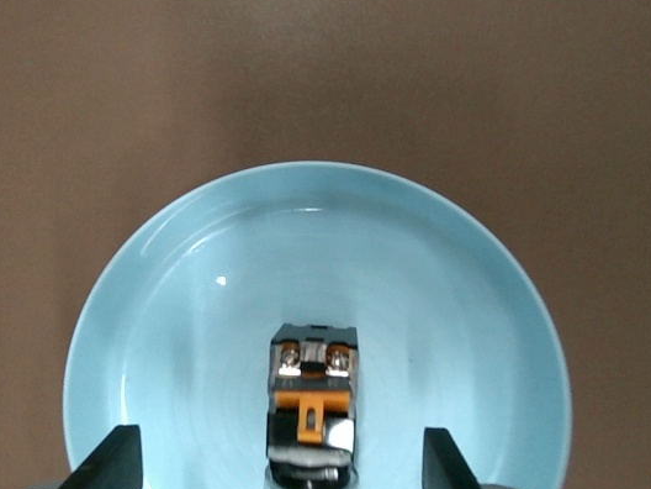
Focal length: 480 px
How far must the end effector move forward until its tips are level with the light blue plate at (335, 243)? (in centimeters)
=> 2.7 cm more.
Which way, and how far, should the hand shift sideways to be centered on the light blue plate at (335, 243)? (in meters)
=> Looks like 0.019 m right.
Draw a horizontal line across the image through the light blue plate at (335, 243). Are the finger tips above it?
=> No.
